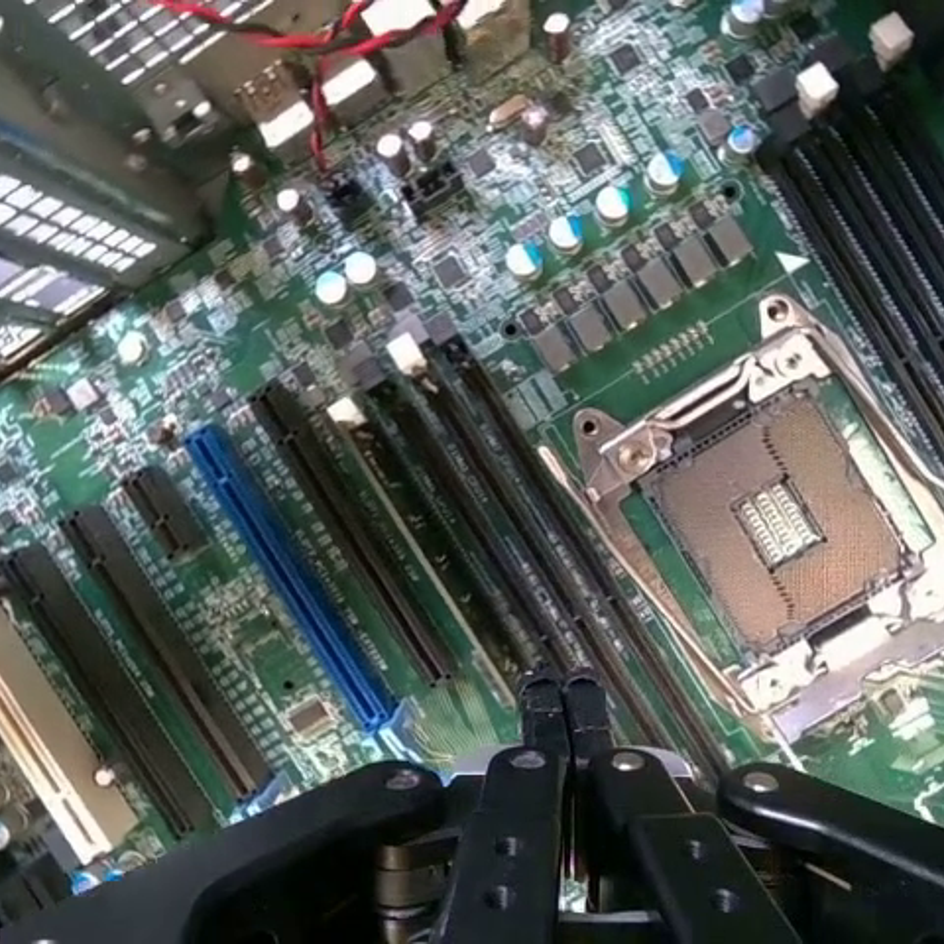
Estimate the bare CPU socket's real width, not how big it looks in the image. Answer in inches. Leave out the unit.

1.9

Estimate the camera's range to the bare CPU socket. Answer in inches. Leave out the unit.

7.9

